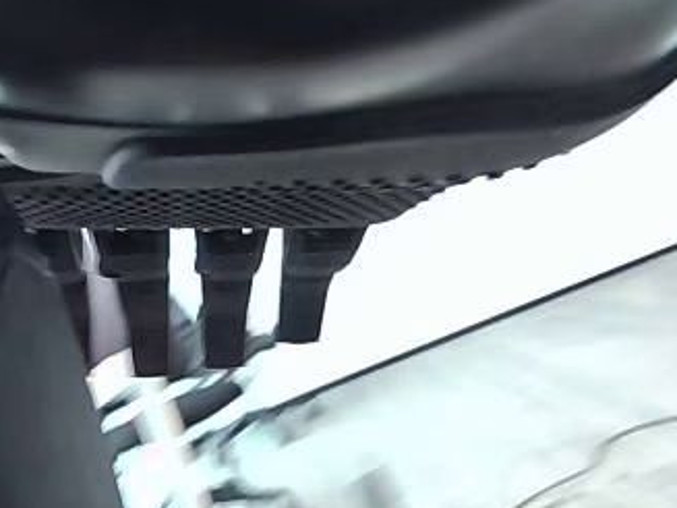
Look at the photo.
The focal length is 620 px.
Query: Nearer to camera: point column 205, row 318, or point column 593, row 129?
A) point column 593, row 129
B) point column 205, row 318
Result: A
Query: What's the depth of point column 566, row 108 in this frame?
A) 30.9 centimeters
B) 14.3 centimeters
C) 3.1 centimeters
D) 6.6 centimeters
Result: D
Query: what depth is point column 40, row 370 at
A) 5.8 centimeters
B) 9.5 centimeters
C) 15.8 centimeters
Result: A
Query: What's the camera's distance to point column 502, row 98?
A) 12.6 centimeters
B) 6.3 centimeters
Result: B
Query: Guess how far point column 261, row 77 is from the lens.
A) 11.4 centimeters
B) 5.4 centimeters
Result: B
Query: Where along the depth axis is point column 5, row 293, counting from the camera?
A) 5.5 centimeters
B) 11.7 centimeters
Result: A
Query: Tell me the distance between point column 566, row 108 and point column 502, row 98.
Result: 0.7 centimeters
